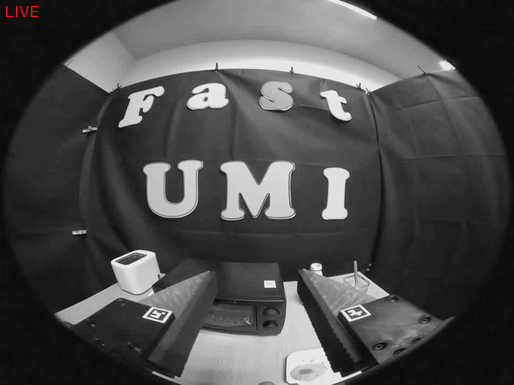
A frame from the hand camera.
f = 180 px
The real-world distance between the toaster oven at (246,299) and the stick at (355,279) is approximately 0.449 m.
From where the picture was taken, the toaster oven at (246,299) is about 0.316 m away.
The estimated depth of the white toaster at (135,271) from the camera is 0.473 m.
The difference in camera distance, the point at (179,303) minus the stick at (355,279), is -0.423 m.
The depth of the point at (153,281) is 0.561 m.
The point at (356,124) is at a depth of 0.957 m.
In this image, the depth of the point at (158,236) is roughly 0.785 m.
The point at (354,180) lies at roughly 0.910 m from the camera.
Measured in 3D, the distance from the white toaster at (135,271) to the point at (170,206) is 0.417 m.
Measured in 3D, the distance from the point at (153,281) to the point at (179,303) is 0.722 m.
